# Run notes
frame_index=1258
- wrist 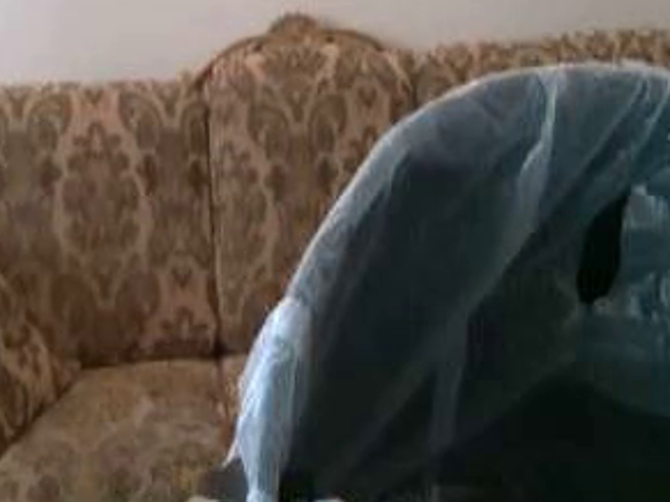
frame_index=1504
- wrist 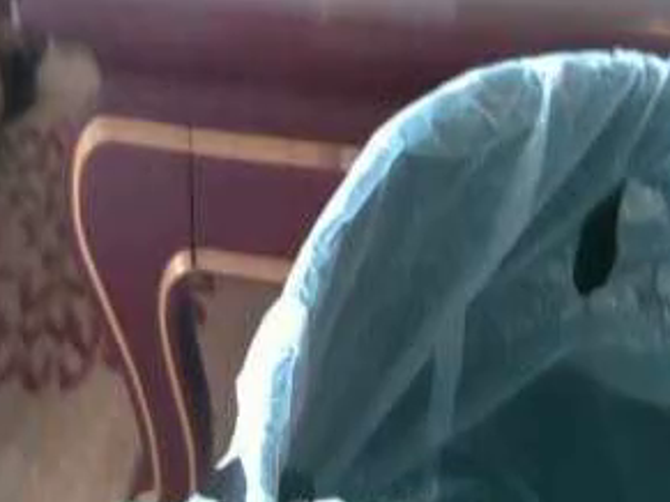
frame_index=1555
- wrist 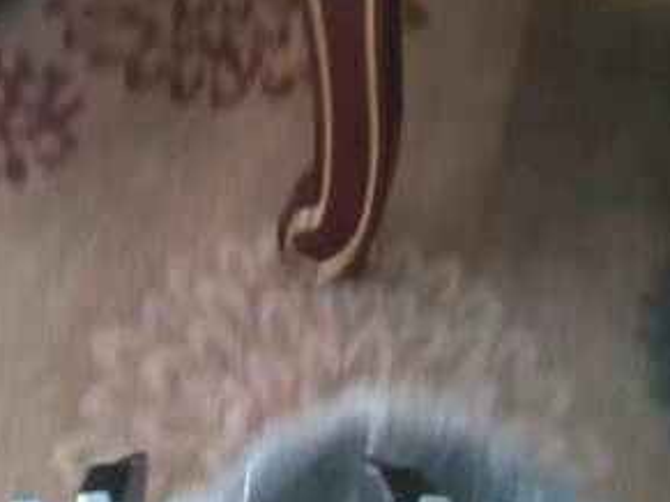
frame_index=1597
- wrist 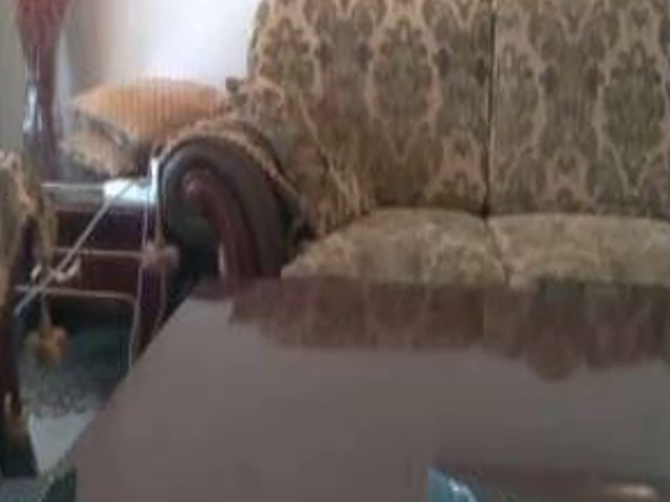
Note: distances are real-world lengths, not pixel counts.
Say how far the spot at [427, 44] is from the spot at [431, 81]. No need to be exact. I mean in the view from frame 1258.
0.3 m
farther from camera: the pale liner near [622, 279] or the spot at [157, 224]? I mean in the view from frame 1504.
The spot at [157, 224]
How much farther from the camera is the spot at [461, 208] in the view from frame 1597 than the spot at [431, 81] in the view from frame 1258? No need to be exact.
0.4 m
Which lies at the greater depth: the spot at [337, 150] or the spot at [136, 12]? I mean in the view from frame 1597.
The spot at [136, 12]
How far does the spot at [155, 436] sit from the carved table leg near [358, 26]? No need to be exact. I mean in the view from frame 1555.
0.3 m
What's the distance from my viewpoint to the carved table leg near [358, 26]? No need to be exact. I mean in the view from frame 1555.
0.6 m
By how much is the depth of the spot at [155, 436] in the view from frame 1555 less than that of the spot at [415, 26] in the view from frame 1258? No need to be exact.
1.6 m
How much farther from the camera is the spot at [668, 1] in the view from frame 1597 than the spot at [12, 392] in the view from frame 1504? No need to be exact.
1.4 m
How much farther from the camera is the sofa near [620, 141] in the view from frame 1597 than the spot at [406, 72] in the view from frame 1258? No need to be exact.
0.4 m
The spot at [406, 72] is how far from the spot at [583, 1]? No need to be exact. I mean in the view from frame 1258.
0.7 m
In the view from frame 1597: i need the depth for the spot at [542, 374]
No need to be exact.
1.1 m
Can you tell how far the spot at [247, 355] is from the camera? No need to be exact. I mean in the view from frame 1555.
0.7 m
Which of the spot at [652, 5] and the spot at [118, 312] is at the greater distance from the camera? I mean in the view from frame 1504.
The spot at [118, 312]
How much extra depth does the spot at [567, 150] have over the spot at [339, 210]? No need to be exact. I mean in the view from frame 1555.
0.2 m
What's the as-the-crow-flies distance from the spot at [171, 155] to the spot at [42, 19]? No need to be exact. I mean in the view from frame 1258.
0.5 m
